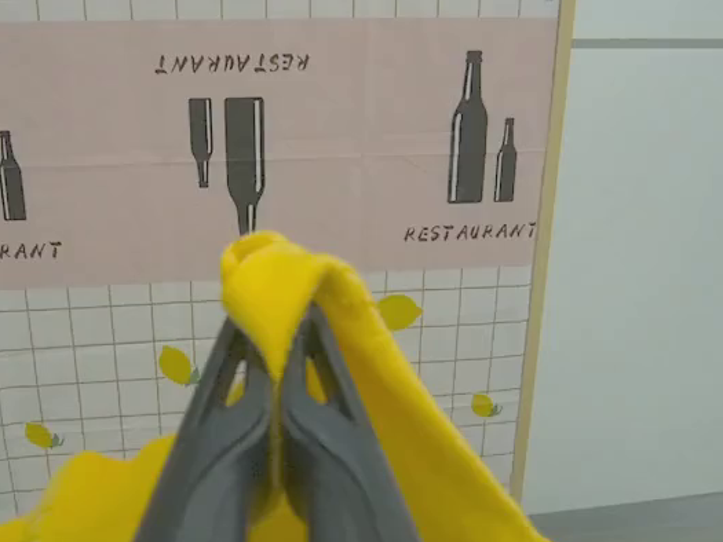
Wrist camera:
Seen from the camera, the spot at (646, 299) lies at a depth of 118.7cm.
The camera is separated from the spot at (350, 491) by 7.2cm.
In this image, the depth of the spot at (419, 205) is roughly 83.9cm.
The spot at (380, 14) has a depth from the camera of 76.3cm.
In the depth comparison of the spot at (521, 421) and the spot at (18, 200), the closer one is the spot at (18, 200).
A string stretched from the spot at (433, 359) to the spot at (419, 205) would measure 20.8cm.
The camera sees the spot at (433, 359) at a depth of 90.5cm.
